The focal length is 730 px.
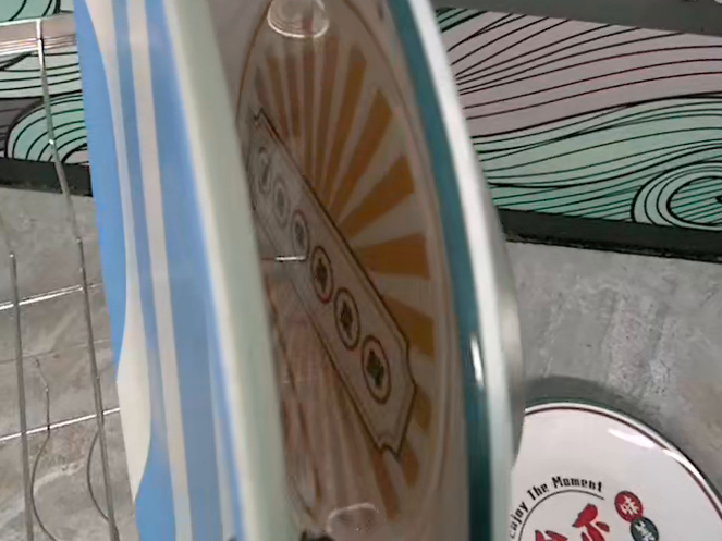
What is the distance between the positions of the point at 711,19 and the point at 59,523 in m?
0.45

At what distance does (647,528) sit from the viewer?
0.54 m

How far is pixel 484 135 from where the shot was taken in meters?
0.59

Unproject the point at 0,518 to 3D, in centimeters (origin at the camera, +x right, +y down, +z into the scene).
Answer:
(-23.2, 14.7, 47.4)

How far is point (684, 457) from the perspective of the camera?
54.3 cm

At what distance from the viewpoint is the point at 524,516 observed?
52.7 centimetres

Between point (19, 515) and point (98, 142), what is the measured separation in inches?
16.18

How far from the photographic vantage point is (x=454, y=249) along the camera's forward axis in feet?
0.27

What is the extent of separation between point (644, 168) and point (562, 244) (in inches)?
3.39

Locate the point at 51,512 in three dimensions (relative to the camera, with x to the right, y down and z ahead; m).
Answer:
(-0.201, 0.143, 0.481)

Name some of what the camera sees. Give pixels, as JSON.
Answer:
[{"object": "sunburst plate", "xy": [344, 213]}]

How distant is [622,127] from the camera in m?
0.58

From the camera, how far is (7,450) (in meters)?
0.49

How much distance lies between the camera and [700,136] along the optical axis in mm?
588
